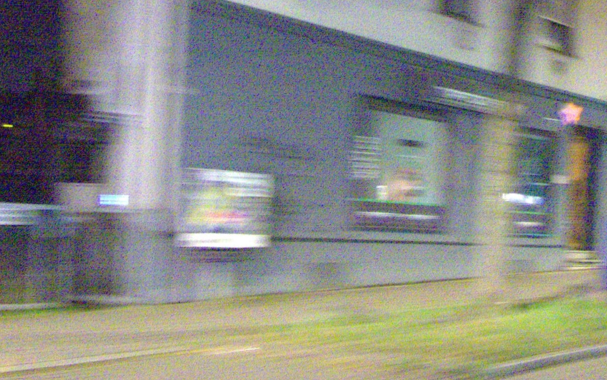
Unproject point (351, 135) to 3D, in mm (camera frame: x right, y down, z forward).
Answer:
(817, -875, 9142)

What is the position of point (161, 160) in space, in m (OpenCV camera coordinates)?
(-1.95, -0.39, 7.70)

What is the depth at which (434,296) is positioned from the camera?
8323 millimetres

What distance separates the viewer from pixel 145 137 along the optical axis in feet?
28.6

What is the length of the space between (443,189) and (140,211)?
549 centimetres

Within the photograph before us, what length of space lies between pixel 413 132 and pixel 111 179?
6127 millimetres

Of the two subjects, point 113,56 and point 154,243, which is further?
point 113,56

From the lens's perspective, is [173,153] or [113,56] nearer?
[173,153]

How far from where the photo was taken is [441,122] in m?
10.3

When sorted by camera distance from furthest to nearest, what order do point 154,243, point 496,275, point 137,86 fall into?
point 137,86, point 154,243, point 496,275

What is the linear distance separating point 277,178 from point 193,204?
61.4 inches

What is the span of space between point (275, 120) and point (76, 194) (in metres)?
7.24

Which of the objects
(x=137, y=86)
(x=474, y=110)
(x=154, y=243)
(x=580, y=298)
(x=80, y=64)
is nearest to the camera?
(x=154, y=243)

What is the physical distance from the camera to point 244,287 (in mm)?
8208

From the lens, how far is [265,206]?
8.48 m

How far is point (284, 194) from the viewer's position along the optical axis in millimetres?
8561

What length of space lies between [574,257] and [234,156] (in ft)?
27.4

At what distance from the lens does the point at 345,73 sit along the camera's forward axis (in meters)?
9.15

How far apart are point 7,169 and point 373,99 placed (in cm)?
1989

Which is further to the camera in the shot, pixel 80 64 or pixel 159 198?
pixel 80 64

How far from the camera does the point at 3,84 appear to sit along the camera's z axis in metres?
54.4

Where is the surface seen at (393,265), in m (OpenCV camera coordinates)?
(1.60, 1.28, 9.50)

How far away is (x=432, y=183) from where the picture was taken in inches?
409
